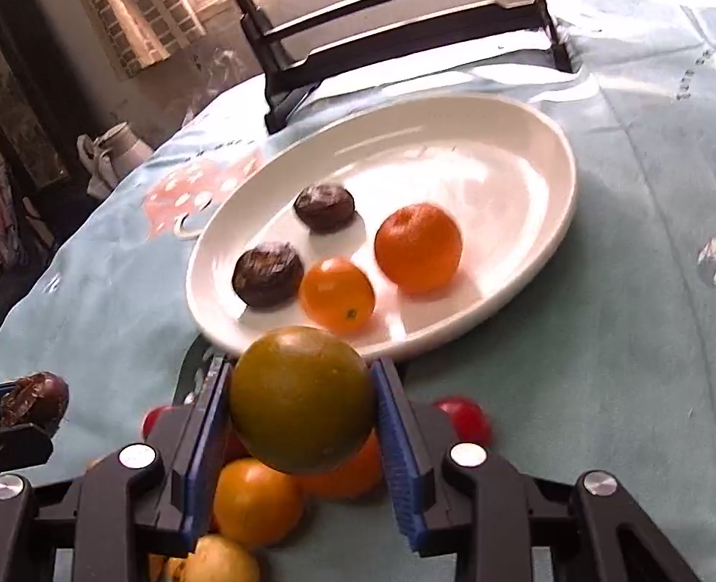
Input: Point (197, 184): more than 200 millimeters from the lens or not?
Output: yes
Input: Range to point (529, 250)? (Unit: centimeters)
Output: roughly 21.6 centimeters
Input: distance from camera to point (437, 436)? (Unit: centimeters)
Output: roughly 9.1 centimeters
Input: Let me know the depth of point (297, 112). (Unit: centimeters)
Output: roughly 54.5 centimeters
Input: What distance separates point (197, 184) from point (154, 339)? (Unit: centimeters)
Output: roughly 22.5 centimeters
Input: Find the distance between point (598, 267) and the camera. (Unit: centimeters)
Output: roughly 20.2 centimeters
